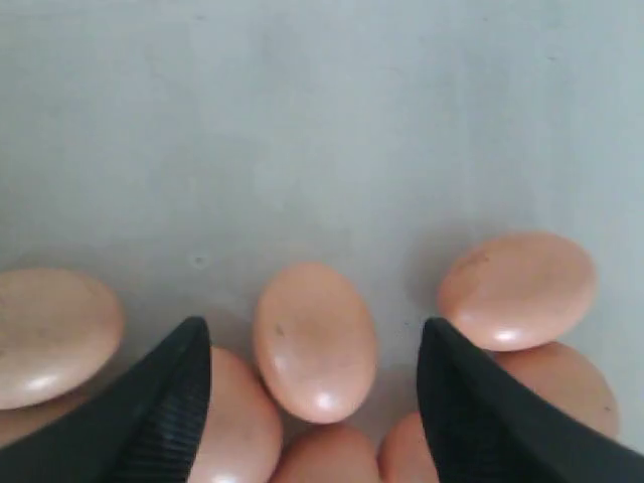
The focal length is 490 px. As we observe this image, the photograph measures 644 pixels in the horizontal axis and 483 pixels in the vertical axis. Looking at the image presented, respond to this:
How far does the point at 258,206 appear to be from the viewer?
19.9 centimetres

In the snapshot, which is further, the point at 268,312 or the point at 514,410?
the point at 268,312

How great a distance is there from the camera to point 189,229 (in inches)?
7.67

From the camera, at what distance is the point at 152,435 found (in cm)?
7.8

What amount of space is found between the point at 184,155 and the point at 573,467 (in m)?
0.17

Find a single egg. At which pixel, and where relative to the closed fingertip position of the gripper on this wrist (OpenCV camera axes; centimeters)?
(317, 352), offset (0.0, 1.1, 4.1)

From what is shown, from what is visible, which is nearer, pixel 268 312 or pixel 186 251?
pixel 268 312

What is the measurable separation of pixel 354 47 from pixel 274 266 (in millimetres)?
94

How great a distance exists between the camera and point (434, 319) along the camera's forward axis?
0.384ft

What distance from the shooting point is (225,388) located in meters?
0.16

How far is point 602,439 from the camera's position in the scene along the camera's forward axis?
0.237 ft

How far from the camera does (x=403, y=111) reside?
0.680 ft

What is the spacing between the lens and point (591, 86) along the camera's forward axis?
22.4cm

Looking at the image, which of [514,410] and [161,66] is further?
[161,66]

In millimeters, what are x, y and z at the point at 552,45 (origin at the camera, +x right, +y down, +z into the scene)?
(100, -75, 215)

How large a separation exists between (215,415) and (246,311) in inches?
1.99

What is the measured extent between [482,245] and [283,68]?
0.339 ft

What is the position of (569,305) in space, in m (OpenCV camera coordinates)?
(0.088, 0.030, 0.178)
